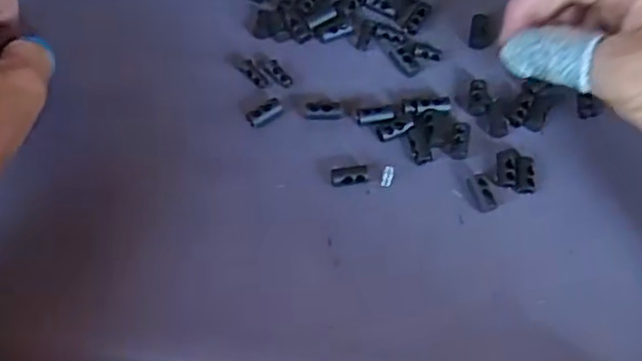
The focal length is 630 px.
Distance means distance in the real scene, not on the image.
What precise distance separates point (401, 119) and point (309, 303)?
0.339 feet

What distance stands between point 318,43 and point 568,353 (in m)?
0.199

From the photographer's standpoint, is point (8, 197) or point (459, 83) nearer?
point (8, 197)

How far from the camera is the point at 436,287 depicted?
0.297 metres

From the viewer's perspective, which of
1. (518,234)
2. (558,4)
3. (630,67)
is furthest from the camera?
(518,234)

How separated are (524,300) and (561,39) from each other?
0.120m

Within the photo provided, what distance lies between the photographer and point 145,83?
32.0 cm

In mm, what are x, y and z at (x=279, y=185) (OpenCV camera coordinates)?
(-20, 2, 311)

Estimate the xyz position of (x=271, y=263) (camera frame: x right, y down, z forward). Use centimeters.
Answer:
(-2.4, 4.0, 30.0)

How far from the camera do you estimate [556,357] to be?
285mm

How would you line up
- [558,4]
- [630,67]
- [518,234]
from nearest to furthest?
[630,67]
[558,4]
[518,234]

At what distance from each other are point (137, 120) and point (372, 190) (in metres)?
0.121

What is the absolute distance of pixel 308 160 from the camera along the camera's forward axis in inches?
12.48

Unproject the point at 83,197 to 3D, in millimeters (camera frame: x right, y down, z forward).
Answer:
(-110, 8, 292)

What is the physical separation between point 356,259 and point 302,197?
4.0 centimetres

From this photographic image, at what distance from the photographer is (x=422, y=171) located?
0.318 meters

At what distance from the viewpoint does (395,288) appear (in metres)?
0.297

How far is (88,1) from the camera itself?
33.7cm

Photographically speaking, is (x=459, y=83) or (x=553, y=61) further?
(x=459, y=83)

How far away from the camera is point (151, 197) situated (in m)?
0.301

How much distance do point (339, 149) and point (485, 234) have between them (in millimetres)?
83

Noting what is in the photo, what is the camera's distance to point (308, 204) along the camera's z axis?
0.308 meters

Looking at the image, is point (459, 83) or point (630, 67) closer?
point (630, 67)
